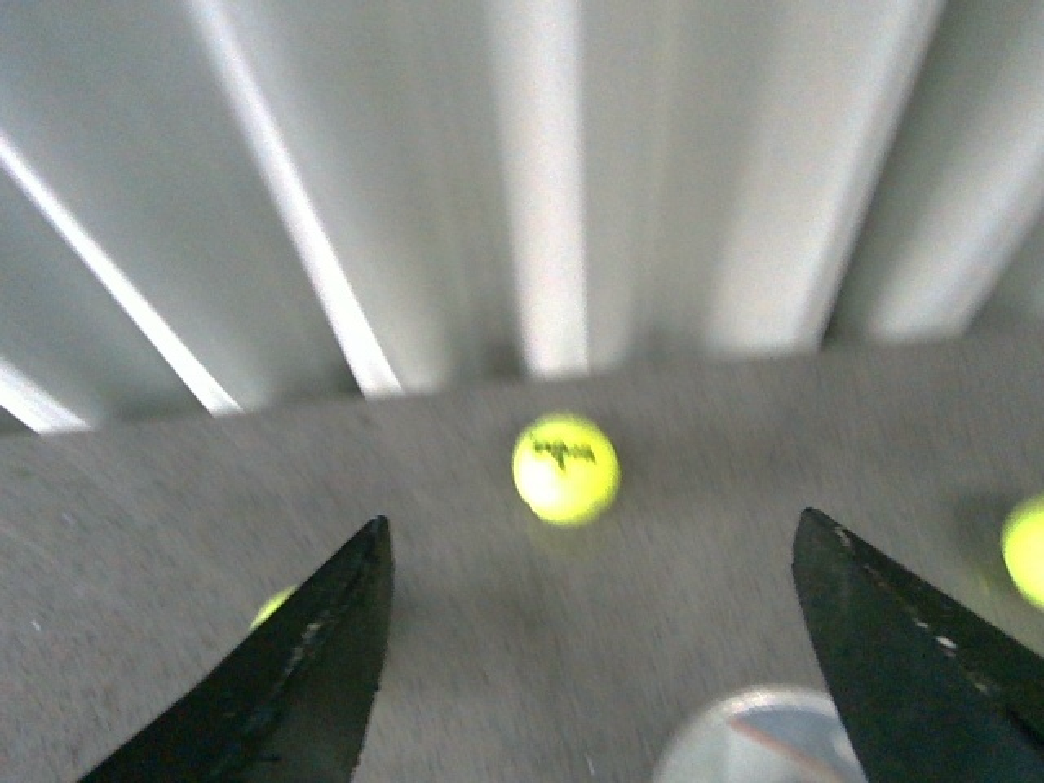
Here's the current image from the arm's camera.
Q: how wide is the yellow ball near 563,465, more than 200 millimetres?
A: Nope
